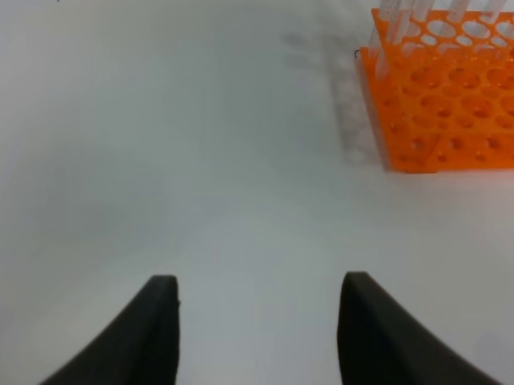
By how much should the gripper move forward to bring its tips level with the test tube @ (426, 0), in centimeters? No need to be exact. About 33 cm
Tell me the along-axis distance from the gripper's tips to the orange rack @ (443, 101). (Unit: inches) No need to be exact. About 11 in
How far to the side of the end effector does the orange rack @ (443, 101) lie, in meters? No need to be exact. Right 0.15 m
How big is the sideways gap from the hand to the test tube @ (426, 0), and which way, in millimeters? Right 140 mm
